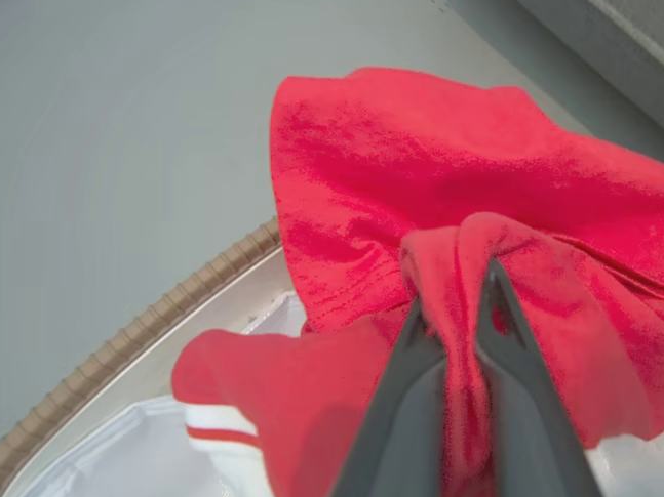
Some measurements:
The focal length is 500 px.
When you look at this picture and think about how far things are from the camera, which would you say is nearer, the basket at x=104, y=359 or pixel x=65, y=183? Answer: The basket at x=104, y=359, it seems.
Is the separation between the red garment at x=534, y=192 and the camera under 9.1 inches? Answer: yes
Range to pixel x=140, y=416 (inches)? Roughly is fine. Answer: Estimated at 10 inches.
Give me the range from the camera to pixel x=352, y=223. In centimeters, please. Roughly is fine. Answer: Depth: 20 centimeters.
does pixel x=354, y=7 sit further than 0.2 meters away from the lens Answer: yes
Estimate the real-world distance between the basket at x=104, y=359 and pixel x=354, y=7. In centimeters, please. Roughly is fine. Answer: My estimate is 41 centimeters.
